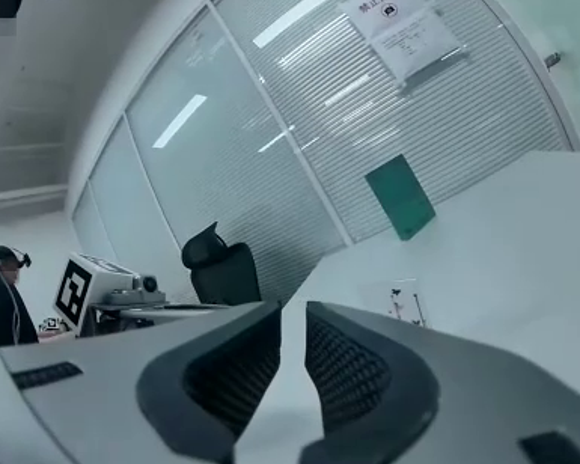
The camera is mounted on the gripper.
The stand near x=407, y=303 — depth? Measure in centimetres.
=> Roughly 23.1 centimetres.
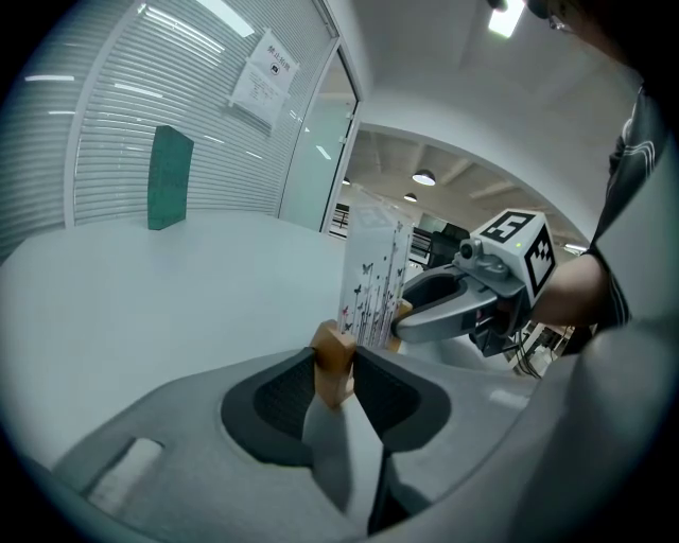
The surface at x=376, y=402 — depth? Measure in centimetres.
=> Roughly 8.1 centimetres.
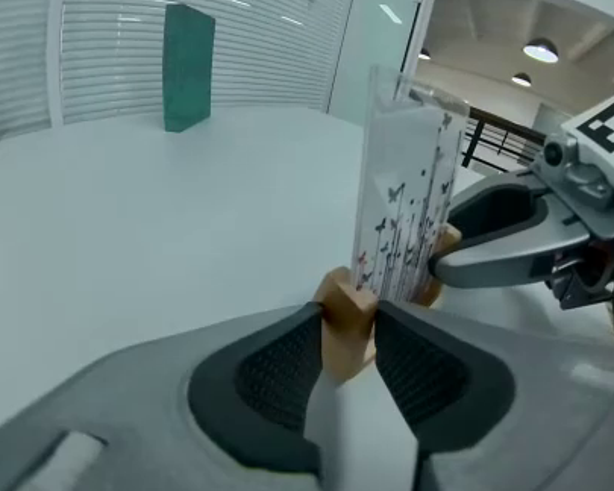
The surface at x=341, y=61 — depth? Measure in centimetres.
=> Roughly 90.6 centimetres.
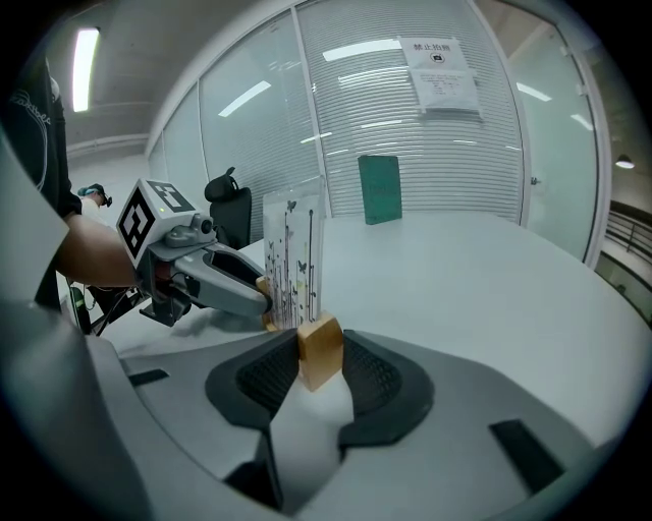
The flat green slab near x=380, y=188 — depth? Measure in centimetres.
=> Roughly 53.3 centimetres.
